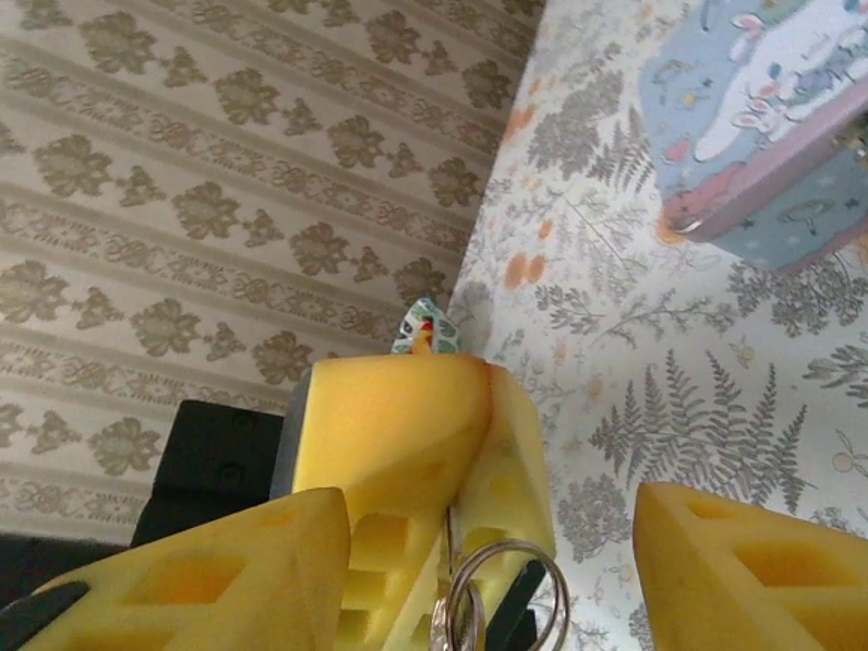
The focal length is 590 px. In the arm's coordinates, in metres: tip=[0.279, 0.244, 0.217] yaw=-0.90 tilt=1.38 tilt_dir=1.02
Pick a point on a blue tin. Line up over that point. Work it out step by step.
Blue tin: pixel (780, 66)
Going straight down, the gripper lands: right of the image
Offset right in the image ≈ 0.041 m, after correcting for the viewing angle (in raw pixels, the point is left of the landing spot)
Offset up in the image ≈ 0.198 m
Image right, in the arm's axes = (cos(yaw), sin(yaw)) = (cos(-0.90), sin(-0.90)) = (0.622, -0.783)
Image up, in the arm's axes = (-sin(yaw), cos(yaw)) = (0.783, 0.622)
Move = offset right * image right + offset up * image up = 0.041 * (0.622, -0.783) + 0.198 * (0.783, 0.622) = (0.181, 0.091) m
Target = tip + move = (0.279, 0.244) + (0.181, 0.091) = (0.460, 0.335) m
Length of the move = sqrt(0.181^2 + 0.091^2) = 0.203 m
Already lined up (within 0.02 m)? 0.203 >= 0.02, so no
